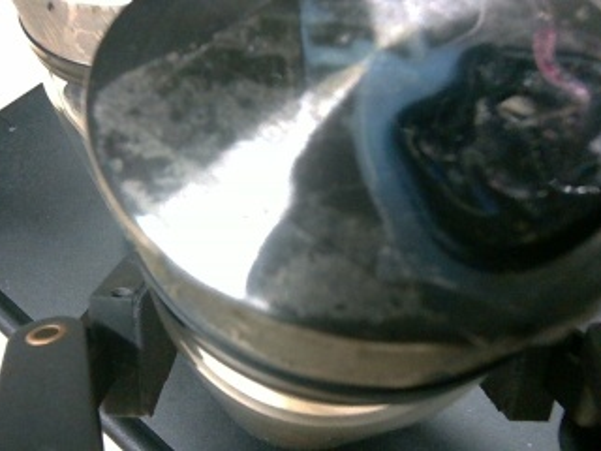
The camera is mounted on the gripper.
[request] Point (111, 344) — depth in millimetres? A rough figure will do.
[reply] Approximately 72 mm.
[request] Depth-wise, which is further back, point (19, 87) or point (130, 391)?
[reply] Point (19, 87).
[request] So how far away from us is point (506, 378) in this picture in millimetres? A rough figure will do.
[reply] Approximately 78 mm.
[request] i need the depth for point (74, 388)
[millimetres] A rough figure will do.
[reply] Approximately 55 mm.
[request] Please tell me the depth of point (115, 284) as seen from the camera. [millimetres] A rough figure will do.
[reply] Approximately 75 mm.
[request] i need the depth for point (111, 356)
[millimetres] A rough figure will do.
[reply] Approximately 72 mm.
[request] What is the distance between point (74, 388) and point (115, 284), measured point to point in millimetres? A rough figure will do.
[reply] Approximately 23 mm.
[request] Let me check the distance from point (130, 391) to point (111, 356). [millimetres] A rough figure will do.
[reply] Approximately 8 mm.
